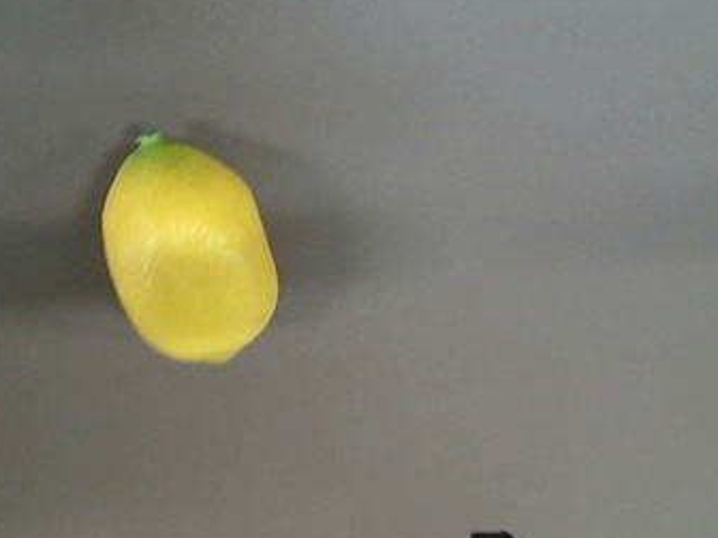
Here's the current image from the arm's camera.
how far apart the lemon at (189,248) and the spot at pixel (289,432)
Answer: About 5.1 inches.
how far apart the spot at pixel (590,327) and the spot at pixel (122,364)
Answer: About 8.2 inches.
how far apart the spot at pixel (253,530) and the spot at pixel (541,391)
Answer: About 6.1 inches.
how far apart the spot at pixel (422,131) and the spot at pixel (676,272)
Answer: About 5.2 inches.
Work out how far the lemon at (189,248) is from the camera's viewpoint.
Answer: About 11.4 inches.
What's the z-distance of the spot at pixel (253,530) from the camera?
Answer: About 16.0 inches.
